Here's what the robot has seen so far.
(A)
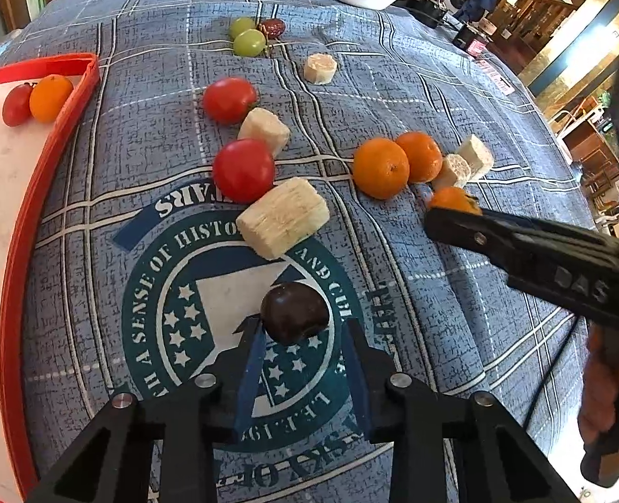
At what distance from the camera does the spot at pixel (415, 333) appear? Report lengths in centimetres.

around 14.2 cm

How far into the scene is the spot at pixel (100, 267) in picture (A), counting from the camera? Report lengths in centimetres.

around 11.2 cm

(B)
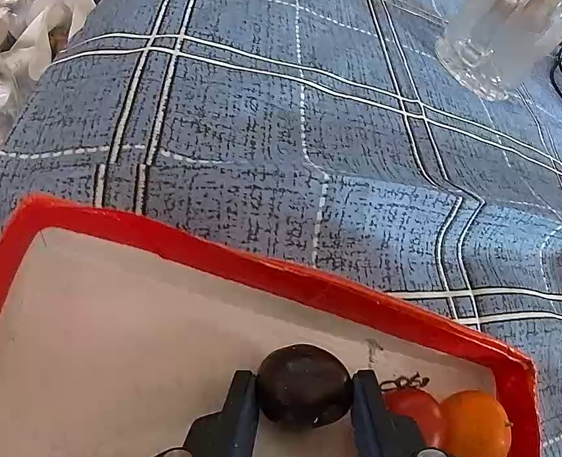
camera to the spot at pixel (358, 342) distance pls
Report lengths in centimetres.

around 14.0 cm

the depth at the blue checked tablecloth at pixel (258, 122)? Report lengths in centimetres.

around 19.3 cm

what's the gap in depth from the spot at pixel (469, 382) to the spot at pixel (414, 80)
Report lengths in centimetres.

around 11.4 cm

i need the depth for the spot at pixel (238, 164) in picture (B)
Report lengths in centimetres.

around 15.7 cm

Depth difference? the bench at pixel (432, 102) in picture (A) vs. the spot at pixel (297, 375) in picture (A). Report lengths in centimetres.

around 11.7 cm

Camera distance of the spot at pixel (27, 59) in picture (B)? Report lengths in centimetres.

around 48.4 cm

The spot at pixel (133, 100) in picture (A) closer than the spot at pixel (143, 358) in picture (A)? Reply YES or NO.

NO

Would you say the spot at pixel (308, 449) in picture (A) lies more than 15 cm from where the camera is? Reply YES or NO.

NO

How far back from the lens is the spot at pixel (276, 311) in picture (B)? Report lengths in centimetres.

around 13.1 cm

